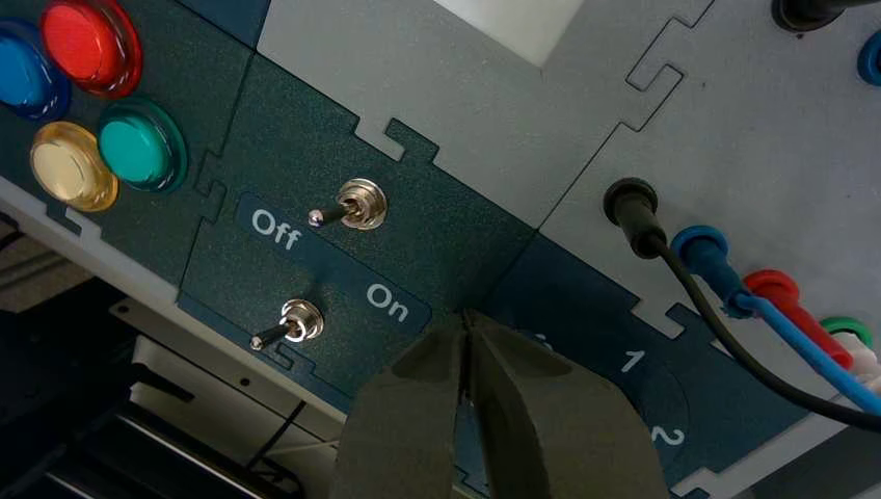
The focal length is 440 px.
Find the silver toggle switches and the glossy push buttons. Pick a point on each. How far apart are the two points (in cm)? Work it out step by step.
Silver toggle switches: at (362, 203), depth ≈ 13.4 cm
Glossy push buttons: at (91, 47), depth ≈ 13.3 cm
Gap across the image ≈ 9.5 cm
Depth gap = 13.4 - 13.3 = 0.1 cm
Distance = √(gap across the image² + depth gap²) = √(9.5² + 0.1²) = 9.5 cm
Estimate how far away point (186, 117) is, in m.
0.14
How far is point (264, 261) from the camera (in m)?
0.16
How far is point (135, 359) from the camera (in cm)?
42.0
